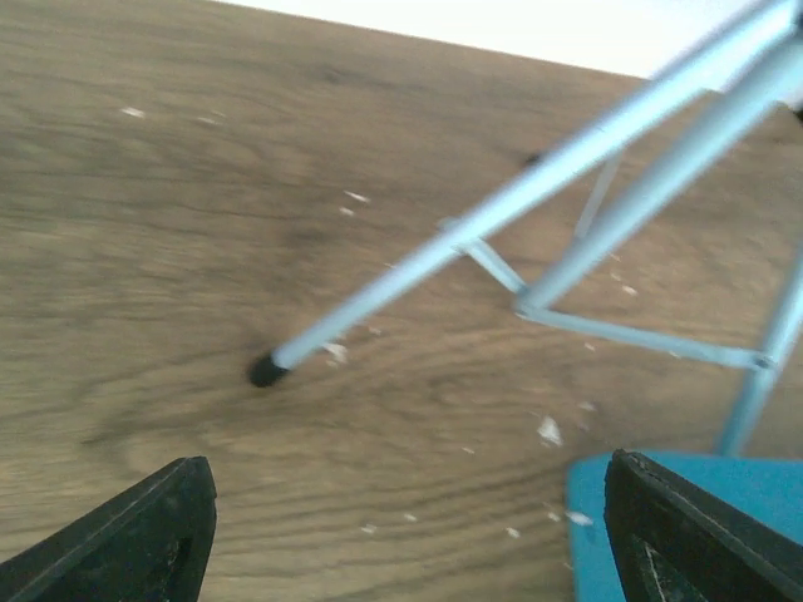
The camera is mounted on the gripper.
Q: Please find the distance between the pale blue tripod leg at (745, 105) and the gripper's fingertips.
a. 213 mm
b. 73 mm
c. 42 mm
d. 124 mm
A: a
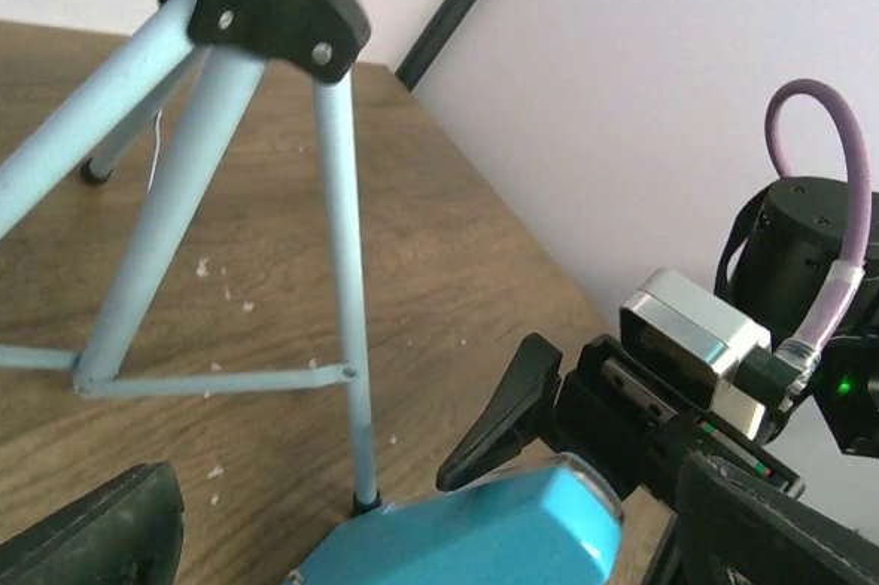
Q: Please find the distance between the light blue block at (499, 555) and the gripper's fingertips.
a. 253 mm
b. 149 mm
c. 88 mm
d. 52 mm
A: b
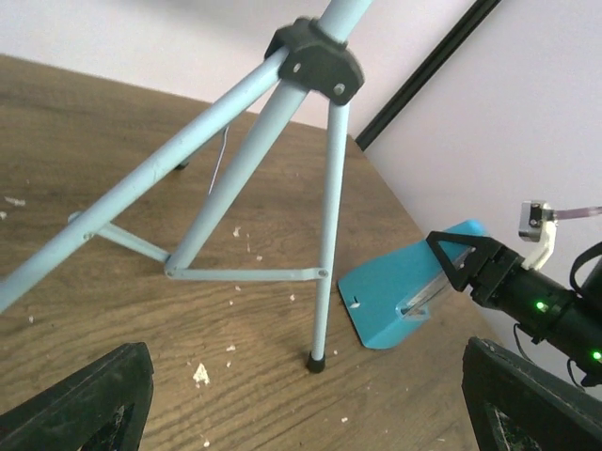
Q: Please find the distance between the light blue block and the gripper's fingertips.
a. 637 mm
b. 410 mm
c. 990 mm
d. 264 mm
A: b
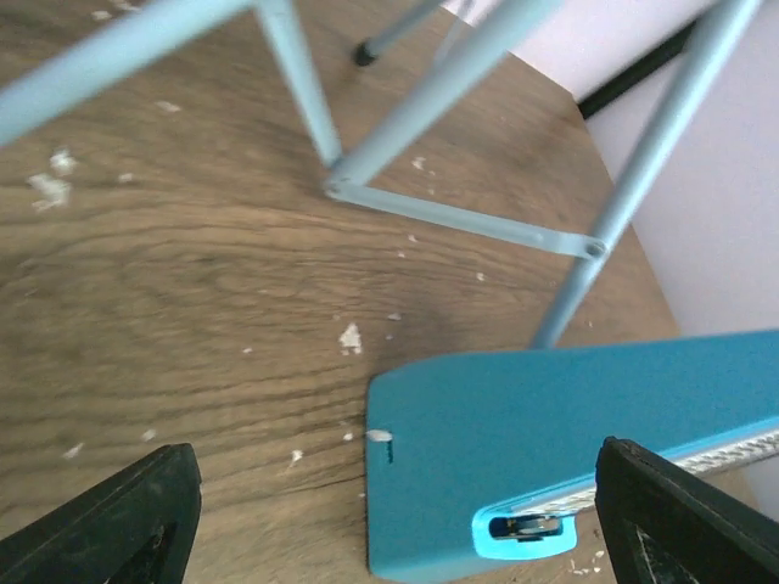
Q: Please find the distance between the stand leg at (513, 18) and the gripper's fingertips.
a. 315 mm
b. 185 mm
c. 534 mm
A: b
